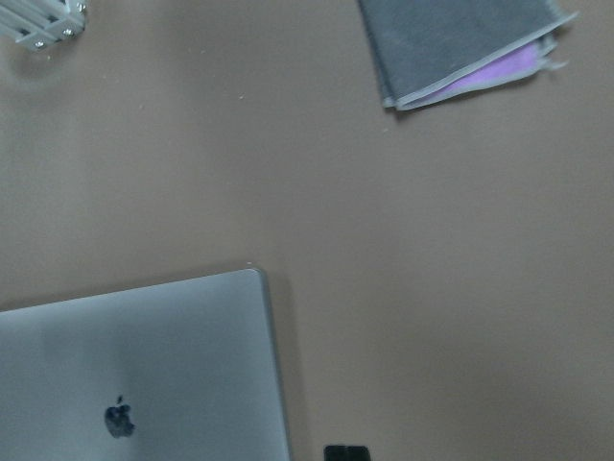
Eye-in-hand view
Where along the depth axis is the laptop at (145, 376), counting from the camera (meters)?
0.385 meters
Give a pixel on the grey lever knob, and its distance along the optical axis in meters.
Not in frame
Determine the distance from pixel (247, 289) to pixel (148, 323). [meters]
0.098 meters
